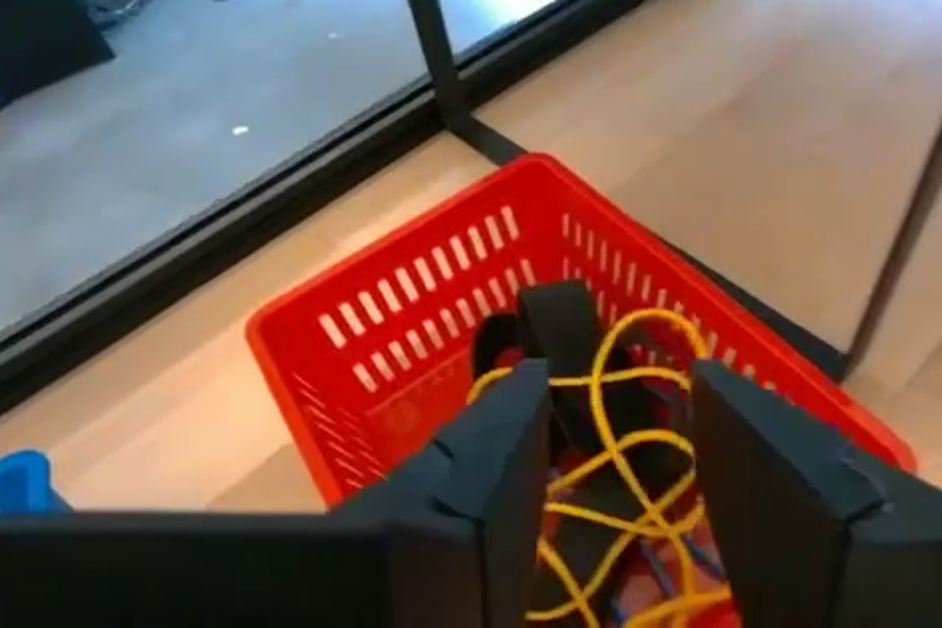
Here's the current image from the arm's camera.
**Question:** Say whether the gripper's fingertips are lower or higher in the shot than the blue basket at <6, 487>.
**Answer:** Higher.

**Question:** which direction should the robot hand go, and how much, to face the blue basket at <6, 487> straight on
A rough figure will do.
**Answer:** Left: 16 cm and down: 6 cm.

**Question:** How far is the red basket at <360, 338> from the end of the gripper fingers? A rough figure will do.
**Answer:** Approx. 13 cm.

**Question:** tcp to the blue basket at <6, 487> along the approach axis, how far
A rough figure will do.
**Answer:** Approx. 4 cm.

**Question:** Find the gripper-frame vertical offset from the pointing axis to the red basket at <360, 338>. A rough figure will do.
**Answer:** Down: 4 cm.

